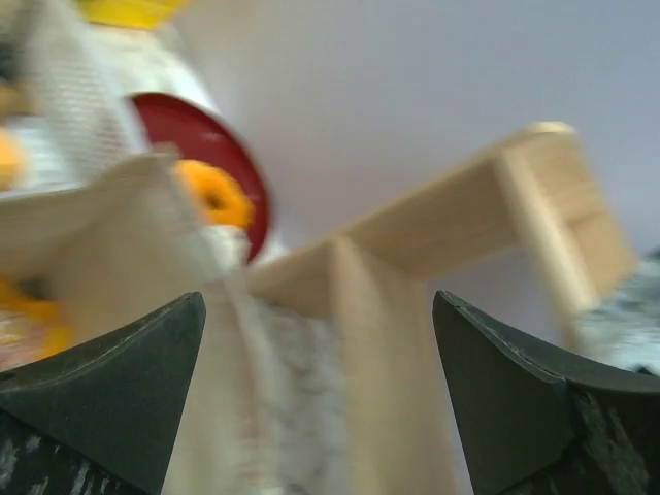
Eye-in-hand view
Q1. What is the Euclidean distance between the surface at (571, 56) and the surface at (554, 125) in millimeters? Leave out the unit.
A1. 169

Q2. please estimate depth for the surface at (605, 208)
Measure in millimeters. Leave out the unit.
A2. 485

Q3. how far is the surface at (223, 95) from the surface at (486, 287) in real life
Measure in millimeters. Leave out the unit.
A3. 561

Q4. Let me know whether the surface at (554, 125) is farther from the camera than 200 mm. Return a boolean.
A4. True

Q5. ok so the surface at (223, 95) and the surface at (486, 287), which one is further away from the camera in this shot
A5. surface at (223, 95)

